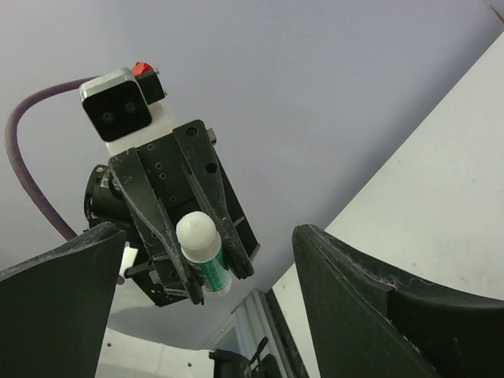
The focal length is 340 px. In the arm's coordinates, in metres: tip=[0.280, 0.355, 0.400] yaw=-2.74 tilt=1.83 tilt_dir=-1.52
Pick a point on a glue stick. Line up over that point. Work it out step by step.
Glue stick: pixel (198, 238)
Going straight down, the gripper lands at: (207, 230)
Error right in the image ≈ -0.005 m
Error up in the image ≈ 0.000 m
Image right, in the arm's axes = (cos(yaw), sin(yaw)) = (cos(-2.74), sin(-2.74)) = (-0.920, -0.391)
Image up, in the arm's axes = (-sin(yaw), cos(yaw)) = (0.391, -0.920)
Move = error right · image right + error up · image up = -0.005 · (-0.920, -0.391) + 0.000 · (0.391, -0.920) = (0.005, 0.002) m
Target = tip + move = (0.280, 0.355) + (0.005, 0.002) = (0.285, 0.357) m
Distance to move = √(0.005² + 0.002²) = 0.005 m
Lined up before the move (within 0.02 m)? 0.005 < 0.02, so yes
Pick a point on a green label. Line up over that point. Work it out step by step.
Green label: pixel (213, 269)
Going straight down, the gripper lands at: (207, 230)
Error right in the image ≈ -0.020 m
Error up in the image ≈ 0.009 m (measured parallel to the ground, though from here the point appears below the landing spot)
Image right, in the arm's axes = (cos(yaw), sin(yaw)) = (cos(-2.74), sin(-2.74)) = (-0.920, -0.391)
Image up, in the arm's axes = (-sin(yaw), cos(yaw)) = (0.391, -0.920)
Move = error right · image right + error up · image up = -0.020 · (-0.920, -0.391) + 0.009 · (0.391, -0.920) = (0.022, 0.000) m
Target = tip + move = (0.280, 0.355) + (0.022, 0.000) = (0.302, 0.355) m
Distance to move = √(0.022² + 0.000²) = 0.022 m
Lined up before the move (within 0.02 m)? 0.022 ≥ 0.02, so no
